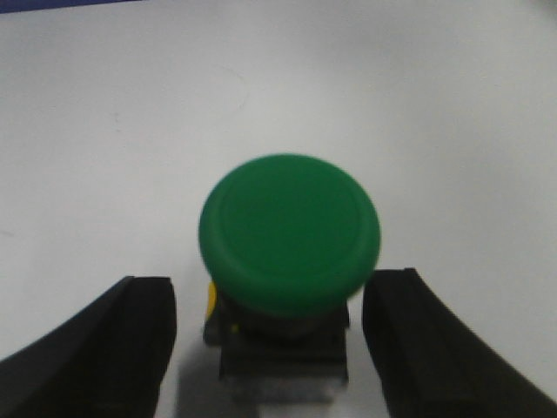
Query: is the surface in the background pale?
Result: yes
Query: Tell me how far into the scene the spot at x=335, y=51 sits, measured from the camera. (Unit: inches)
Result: 10.5 in
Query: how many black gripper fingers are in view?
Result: two
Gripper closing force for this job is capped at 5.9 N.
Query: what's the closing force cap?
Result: 5.9 N
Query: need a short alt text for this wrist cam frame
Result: Round green cap between dark gripper fingers
